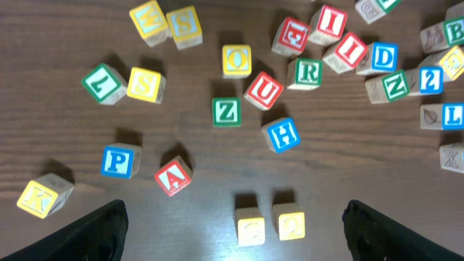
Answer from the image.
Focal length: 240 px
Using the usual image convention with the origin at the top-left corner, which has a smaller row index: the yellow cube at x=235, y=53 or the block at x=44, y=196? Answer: The yellow cube
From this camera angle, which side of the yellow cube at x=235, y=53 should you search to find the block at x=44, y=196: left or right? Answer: Left
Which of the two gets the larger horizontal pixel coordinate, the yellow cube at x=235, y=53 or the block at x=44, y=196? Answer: The yellow cube
